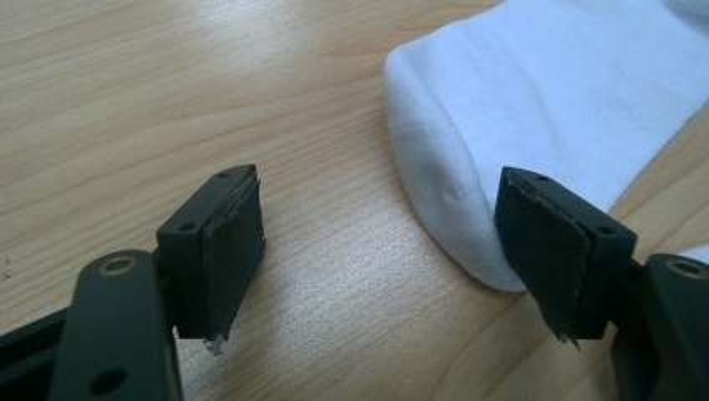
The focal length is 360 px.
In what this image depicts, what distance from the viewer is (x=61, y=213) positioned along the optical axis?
10.7 centimetres

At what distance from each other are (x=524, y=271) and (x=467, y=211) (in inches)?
0.72

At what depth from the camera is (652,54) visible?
0.468ft

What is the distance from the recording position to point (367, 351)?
9.3cm

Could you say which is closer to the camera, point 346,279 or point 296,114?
point 346,279

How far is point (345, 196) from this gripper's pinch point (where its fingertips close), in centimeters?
1.3

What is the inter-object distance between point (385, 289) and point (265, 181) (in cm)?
5.0

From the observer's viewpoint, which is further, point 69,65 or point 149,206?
point 69,65

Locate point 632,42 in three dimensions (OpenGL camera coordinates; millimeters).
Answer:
(112, 64, -145)

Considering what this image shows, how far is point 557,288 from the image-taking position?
71mm

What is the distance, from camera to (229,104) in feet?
0.415

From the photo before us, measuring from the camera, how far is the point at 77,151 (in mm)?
116

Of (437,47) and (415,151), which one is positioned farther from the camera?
(437,47)

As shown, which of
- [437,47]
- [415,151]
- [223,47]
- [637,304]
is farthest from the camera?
[223,47]

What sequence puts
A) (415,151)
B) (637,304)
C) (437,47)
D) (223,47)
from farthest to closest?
(223,47) → (437,47) → (415,151) → (637,304)

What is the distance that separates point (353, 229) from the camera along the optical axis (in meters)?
0.107

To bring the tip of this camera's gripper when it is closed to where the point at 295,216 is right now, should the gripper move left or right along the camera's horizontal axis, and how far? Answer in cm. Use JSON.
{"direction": "left", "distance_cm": 2.8}

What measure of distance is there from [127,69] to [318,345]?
0.119 m

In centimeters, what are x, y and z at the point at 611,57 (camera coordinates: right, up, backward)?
(10.0, 5.6, -14.1)

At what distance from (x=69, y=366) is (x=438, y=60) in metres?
0.115

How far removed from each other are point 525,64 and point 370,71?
5.9 centimetres

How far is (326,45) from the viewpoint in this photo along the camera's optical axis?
14.0 centimetres

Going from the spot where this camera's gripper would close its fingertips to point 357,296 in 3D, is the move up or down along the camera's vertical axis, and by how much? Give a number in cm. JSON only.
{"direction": "down", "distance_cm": 2.4}

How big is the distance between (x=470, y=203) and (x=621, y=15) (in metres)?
0.130

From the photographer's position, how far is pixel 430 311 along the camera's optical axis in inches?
3.85

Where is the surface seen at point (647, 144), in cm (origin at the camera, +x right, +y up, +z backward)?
(10.1, 1.9, -12.4)

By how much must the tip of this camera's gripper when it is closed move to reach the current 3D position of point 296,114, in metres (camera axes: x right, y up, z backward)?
(-0.030, 0.032, -0.014)
